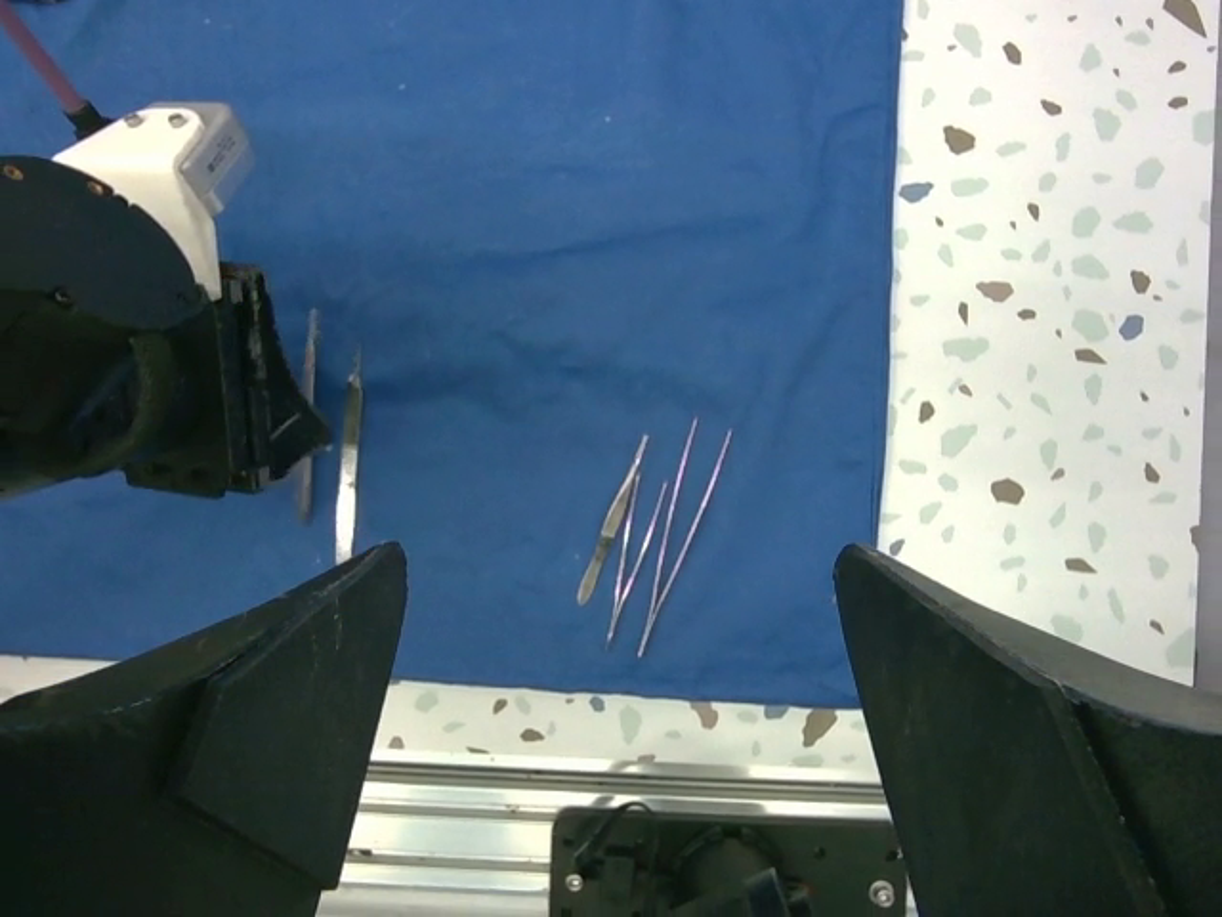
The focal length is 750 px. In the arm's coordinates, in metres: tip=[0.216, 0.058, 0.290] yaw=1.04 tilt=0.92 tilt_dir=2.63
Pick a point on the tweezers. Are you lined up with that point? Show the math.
Tweezers: pixel (617, 511)
Where the gripper would land if lowered vertically: (638, 525)
Error right in the image ≈ -0.012 m
Error up in the image ≈ 0.008 m
Image right, in the arm's axes = (cos(yaw), sin(yaw)) = (cos(1.04), sin(1.04)) = (0.506, 0.862)
Image up, in the arm's axes = (-sin(yaw), cos(yaw)) = (-0.862, 0.506)
Move = error right × image right + error up × image up = -0.012 × (0.506, 0.862) + 0.008 × (-0.862, 0.506) = (-0.013, -0.006) m
New position = tip + move = (0.216, 0.058) + (-0.013, -0.006) = (0.203, 0.052) m
Distance to move = √((-0.013)² + (-0.006)²) = 0.014 m
Lined up (within 0.02 m)? 0.014 < 0.02, so yes
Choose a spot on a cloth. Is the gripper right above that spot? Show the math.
Cloth: pixel (592, 228)
Where the gripper would land if lowered vertically: (638, 525)
Error right in the image ≈ -0.024 m
Error up in the image ≈ 0.166 m
Image right, in the arm's axes = (cos(yaw), sin(yaw)) = (cos(1.04), sin(1.04)) = (0.506, 0.862)
Image up, in the arm's axes = (-sin(yaw), cos(yaw)) = (-0.862, 0.506)
Move = error right × image right + error up × image up = -0.024 × (0.506, 0.862) + 0.166 × (-0.862, 0.506) = (-0.155, 0.063) m
New position = tip + move = (0.216, 0.058) + (-0.155, 0.063) = (0.061, 0.121) m
Distance to move = √((-0.155)² + 0.063²) = 0.167 m
Lined up (within 0.02 m)? 0.167 ≥ 0.02, so no
